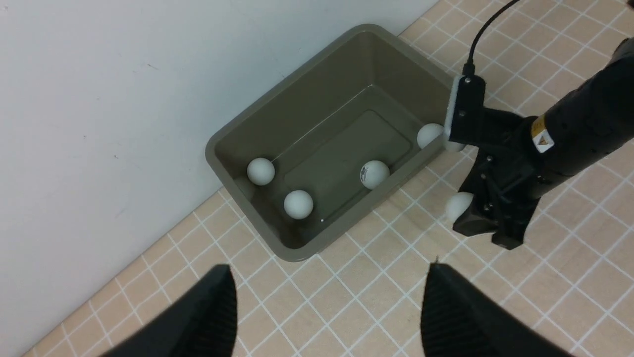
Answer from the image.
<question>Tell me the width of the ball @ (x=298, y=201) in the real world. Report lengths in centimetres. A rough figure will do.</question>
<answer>Approximately 4 centimetres.</answer>
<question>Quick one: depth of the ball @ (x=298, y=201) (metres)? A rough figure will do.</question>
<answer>The depth is 0.59 metres.</answer>
